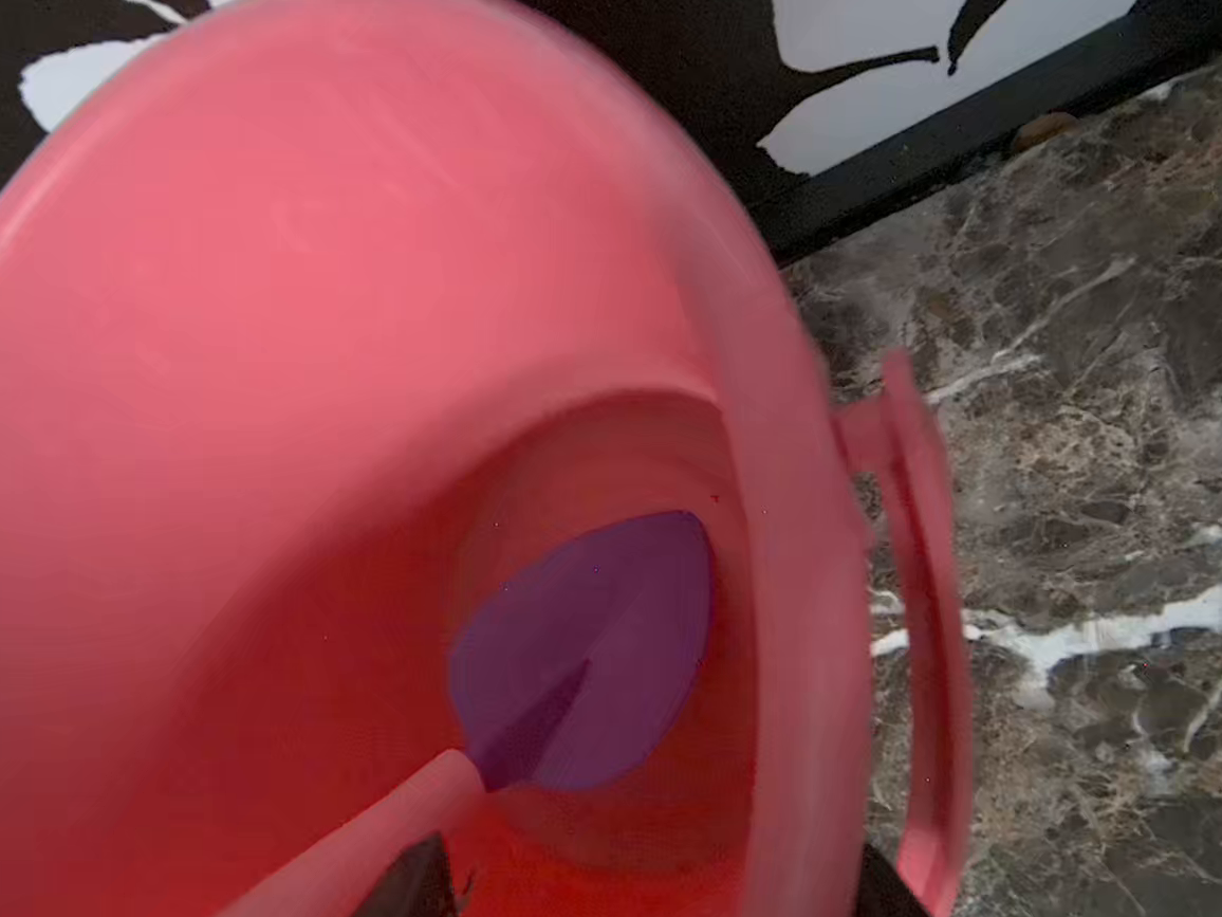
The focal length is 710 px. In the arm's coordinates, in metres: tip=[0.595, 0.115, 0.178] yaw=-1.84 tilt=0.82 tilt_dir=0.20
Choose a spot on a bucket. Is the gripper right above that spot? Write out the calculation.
Bucket: at (364, 316)
Spot straight below the gripper: (845, 744)
Offset right in the picture ≈ -0.086 m
Offset up in the picture ≈ 0.101 m
Picture right, in the arm's axes = (cos(yaw), sin(yaw)) = (cos(-1.84), sin(-1.84)) = (-0.266, -0.964)
Picture up, in the arm's axes = (-sin(yaw), cos(yaw)) = (0.964, -0.266)
Move = offset right × picture right + offset up × picture up = -0.086 × (-0.266, -0.964) + 0.101 × (0.964, -0.266) = (0.120, 0.056) m
Target = tip + move = (0.595, 0.115) + (0.120, 0.056) = (0.715, 0.171) m
Distance to move = √(0.120² + 0.056²) = 0.132 m
Lined up (within 0.02 m)? 0.132 ≥ 0.02, so no
